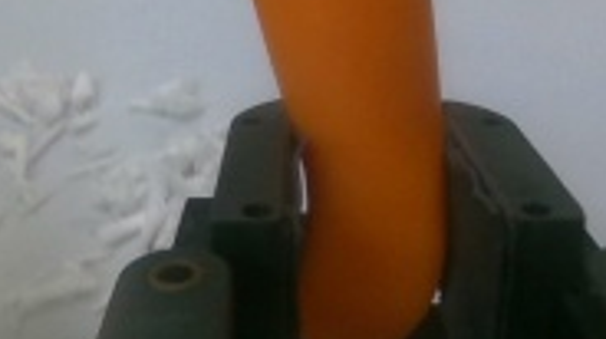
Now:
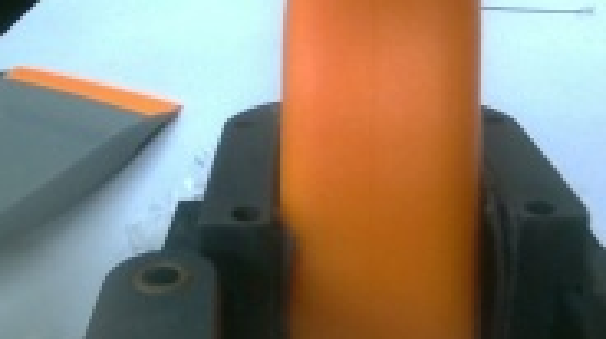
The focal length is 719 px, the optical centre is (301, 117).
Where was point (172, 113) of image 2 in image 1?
out of view
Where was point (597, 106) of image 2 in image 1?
hidden
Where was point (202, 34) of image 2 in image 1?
out of view
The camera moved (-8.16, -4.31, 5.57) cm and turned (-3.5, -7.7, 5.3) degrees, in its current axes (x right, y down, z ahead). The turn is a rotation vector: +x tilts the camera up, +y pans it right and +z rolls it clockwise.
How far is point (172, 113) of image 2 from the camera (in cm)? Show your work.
Same point in image 1: out of view, so can't triangulate
Depth ≈ 39.2 cm
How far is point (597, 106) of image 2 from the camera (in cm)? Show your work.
Same point in image 1: hidden, so can't triangulate
Depth ≈ 28.8 cm
